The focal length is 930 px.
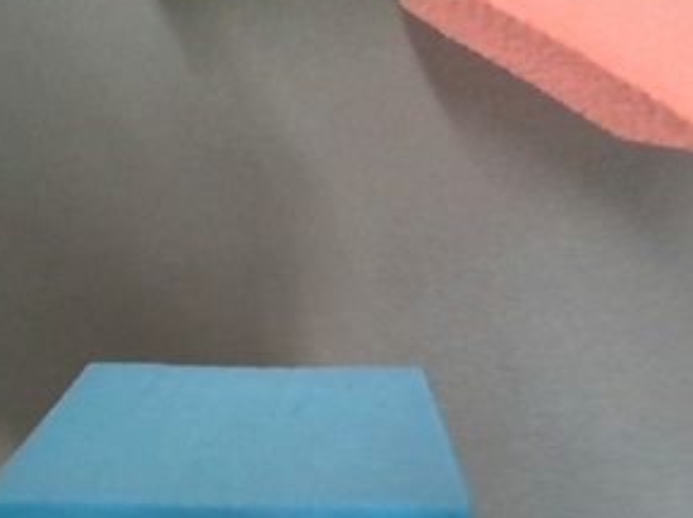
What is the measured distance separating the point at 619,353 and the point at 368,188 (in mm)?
73

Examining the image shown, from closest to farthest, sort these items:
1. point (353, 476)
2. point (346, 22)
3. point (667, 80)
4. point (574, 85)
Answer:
1. point (353, 476)
2. point (667, 80)
3. point (574, 85)
4. point (346, 22)

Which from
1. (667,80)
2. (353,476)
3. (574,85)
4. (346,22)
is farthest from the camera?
(346,22)

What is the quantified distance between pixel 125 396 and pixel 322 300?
77 millimetres

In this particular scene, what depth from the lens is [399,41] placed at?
0.207m

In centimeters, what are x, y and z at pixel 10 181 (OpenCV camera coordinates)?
(-7.5, -1.8, 20.4)

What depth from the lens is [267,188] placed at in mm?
210

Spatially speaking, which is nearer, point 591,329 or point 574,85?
point 574,85

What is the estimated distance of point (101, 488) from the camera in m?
0.112

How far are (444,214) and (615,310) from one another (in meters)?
0.047

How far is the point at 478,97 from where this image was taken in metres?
0.211

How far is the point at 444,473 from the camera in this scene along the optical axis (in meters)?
0.121

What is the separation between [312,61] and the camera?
0.206 meters

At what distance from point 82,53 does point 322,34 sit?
0.174 ft

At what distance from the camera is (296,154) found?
0.209 metres

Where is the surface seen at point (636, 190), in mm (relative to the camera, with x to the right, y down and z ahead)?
(67, -16, 218)

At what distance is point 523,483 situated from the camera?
8.99 inches

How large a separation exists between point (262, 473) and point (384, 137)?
10.9cm

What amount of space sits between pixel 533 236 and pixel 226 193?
7.1 cm

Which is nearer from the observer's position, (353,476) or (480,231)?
(353,476)

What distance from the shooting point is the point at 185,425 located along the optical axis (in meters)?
0.134

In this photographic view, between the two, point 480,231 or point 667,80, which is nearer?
point 667,80

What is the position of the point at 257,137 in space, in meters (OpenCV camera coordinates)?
(-0.020, -0.027, 0.208)
